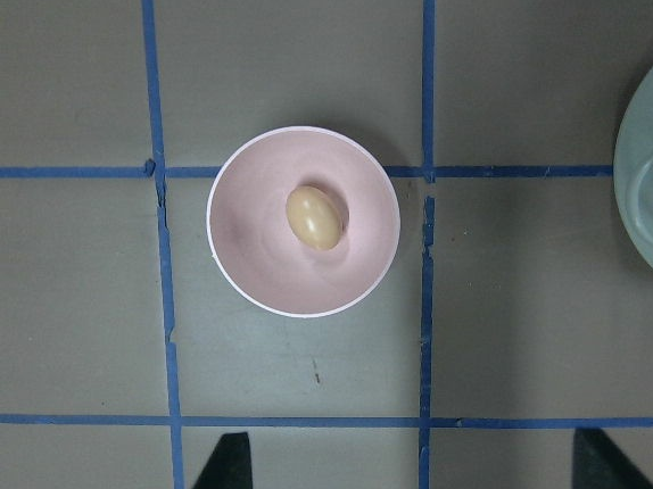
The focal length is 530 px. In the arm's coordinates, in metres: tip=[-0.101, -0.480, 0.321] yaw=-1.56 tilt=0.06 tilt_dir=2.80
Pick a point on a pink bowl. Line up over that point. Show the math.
Pink bowl: pixel (287, 276)
Where the gripper would land: (387, 261)
Error right in the picture ≈ -0.089 m
Error up in the picture ≈ -0.008 m
Picture right, in the arm's axes = (cos(yaw), sin(yaw)) = (cos(-1.56), sin(-1.56)) = (0.011, -1.000)
Picture up, in the arm's axes = (-sin(yaw), cos(yaw)) = (1.000, 0.011)
Move = error right × picture right + error up × picture up = -0.089 × (0.011, -1.000) + (-0.008) × (1.000, 0.011) = (-0.009, 0.089) m
New position = tip + move = (-0.101, -0.480) + (-0.009, 0.089) = (-0.110, -0.391) m
Distance to move = √((-0.009)² + 0.089²) = 0.089 m
Lined up before the move (within 0.02 m)? 0.089 ≥ 0.02, so no
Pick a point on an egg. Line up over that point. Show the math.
Egg: pixel (314, 218)
Where the gripper would land: (387, 261)
Error right in the picture ≈ -0.061 m
Error up in the picture ≈ 0.045 m
Picture right, in the arm's axes = (cos(yaw), sin(yaw)) = (cos(-1.56), sin(-1.56)) = (0.011, -1.000)
Picture up, in the arm's axes = (-sin(yaw), cos(yaw)) = (1.000, 0.011)
Move = error right × picture right + error up × picture up = -0.061 × (0.011, -1.000) + 0.045 × (1.000, 0.011) = (0.044, 0.061) m
New position = tip + move = (-0.101, -0.480) + (0.044, 0.061) = (-0.057, -0.419) m
Distance to move = √(0.044² + 0.061²) = 0.075 m
Lined up before the move (within 0.02 m)? 0.075 ≥ 0.02, so no
